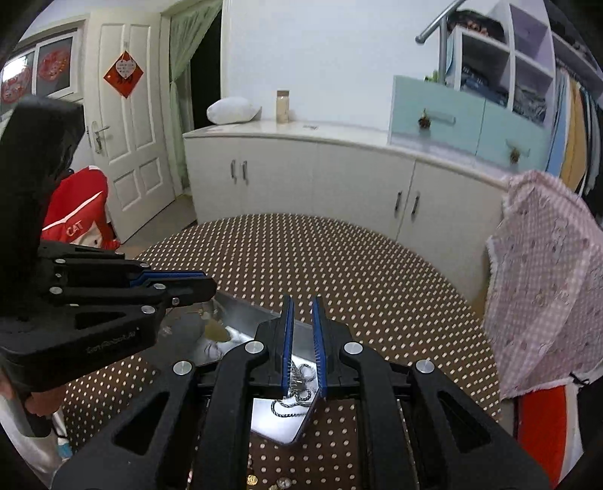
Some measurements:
The camera sees the tray at (245, 309) at a depth of 19.4 cm.
The distance separating the tray at (245, 309) and pixel (296, 111) is roughly 132.4 cm.
The picture puts pixel (434, 233) at a depth of 82.3 cm.
Pixel (306, 354) has a depth from the camera of 20.1 cm.
From the lens, pixel (134, 266) is about 12.1 cm away.
Of pixel (296, 111) and pixel (175, 255), the more distant from the viewpoint is pixel (296, 111).
The range from the camera to pixel (365, 100) is 103.0 cm.
Relative to the camera, pixel (199, 179) sits at a depth of 116.2 cm.
